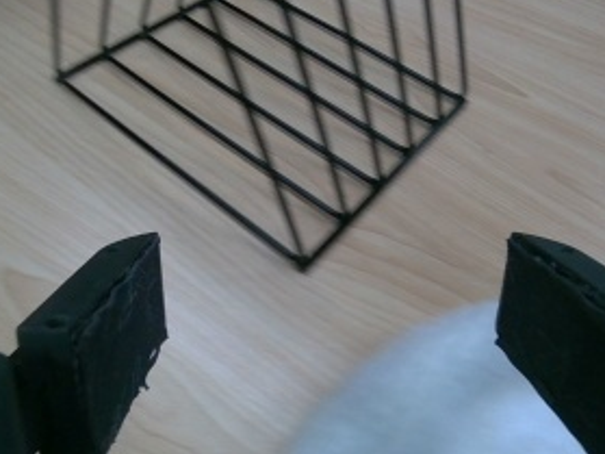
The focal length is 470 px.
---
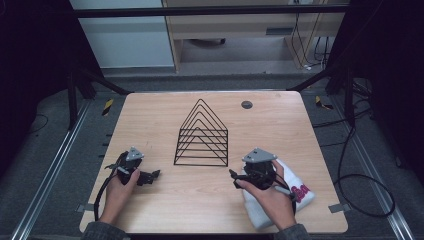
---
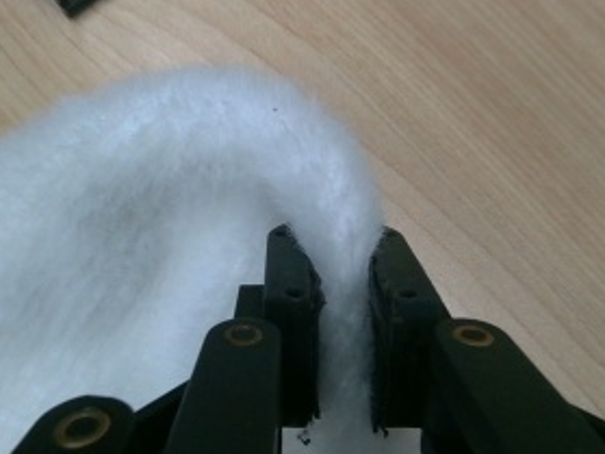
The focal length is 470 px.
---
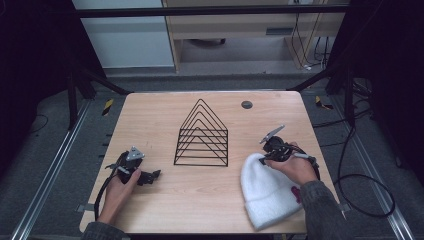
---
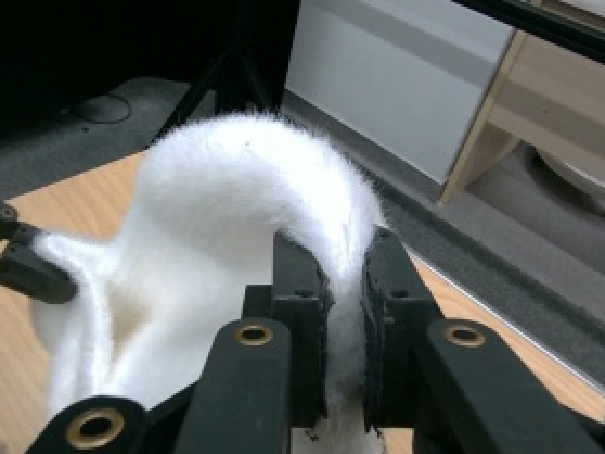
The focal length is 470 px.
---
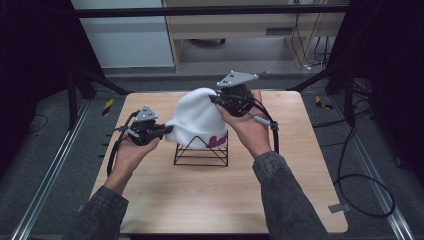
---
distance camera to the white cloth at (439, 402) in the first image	19 cm.
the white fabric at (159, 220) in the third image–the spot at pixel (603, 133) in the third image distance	14 cm.
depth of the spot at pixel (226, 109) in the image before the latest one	162 cm.
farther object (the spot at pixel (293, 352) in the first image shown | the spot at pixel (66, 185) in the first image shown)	The spot at pixel (66, 185) in the first image shown.
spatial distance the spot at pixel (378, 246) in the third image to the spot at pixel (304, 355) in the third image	3 cm.
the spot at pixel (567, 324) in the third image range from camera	14 cm.
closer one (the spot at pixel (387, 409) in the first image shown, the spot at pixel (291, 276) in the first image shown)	The spot at pixel (387, 409) in the first image shown.
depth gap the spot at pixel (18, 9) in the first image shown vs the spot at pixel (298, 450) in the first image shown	14 cm.
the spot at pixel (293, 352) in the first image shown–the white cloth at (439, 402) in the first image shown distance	6 cm.
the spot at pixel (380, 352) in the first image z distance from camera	20 cm.
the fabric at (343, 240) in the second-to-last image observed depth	10 cm.
